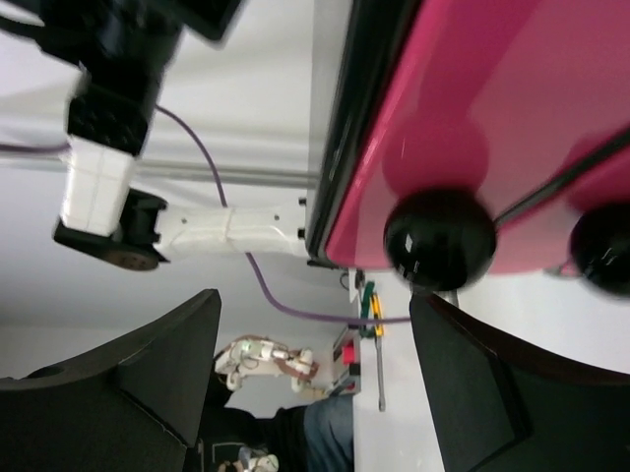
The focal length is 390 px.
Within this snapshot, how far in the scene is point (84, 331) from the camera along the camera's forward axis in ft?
7.691

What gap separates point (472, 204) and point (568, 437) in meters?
0.058

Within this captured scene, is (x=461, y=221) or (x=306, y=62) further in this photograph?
(x=306, y=62)

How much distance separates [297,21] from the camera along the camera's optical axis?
623 millimetres

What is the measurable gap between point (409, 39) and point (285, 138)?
0.832 meters

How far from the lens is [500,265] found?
164 millimetres

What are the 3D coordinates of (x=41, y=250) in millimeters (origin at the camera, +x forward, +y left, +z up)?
(1385, 1014, -34)

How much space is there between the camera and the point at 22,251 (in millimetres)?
1388

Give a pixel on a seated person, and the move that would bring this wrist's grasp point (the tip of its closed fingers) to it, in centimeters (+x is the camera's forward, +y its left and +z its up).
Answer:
[325, 433], offset (89.3, -1.1, -49.9)

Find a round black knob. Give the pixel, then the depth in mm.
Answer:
[438,239], 95 mm

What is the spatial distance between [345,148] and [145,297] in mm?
1897

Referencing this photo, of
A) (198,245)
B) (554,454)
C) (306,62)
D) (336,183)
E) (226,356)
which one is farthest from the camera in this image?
(226,356)

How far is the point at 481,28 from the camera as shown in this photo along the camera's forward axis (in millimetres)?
63

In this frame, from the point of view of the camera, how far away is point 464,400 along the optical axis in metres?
0.094

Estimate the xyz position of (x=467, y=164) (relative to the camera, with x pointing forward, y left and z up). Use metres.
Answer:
(0.096, -0.036, 0.019)

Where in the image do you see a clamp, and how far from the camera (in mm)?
(369, 309), 802 mm

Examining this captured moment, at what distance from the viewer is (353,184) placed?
0.347 ft

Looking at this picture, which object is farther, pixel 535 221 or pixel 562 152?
pixel 535 221

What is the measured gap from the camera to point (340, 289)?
1.655 meters

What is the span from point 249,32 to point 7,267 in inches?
59.46
